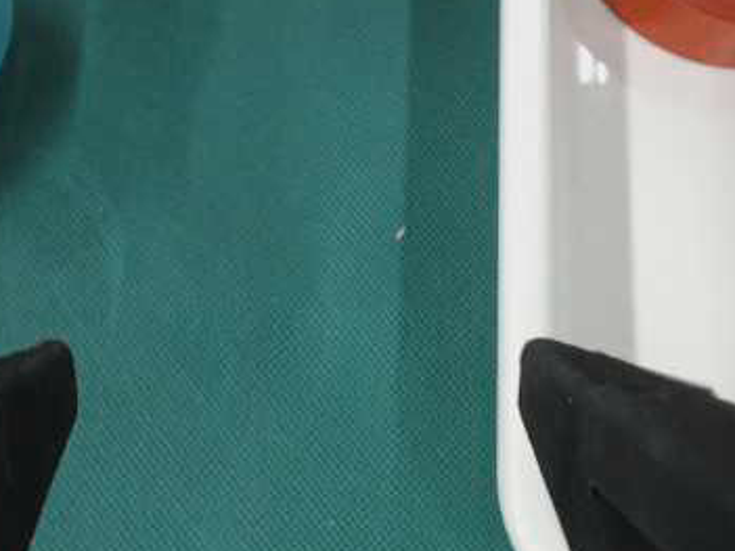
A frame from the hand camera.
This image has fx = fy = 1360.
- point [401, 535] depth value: 28.4 centimeters
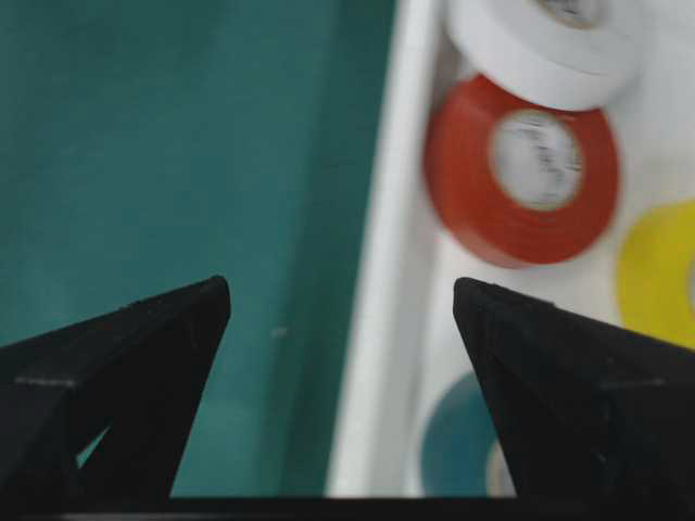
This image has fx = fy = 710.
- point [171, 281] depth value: 22.5 centimeters
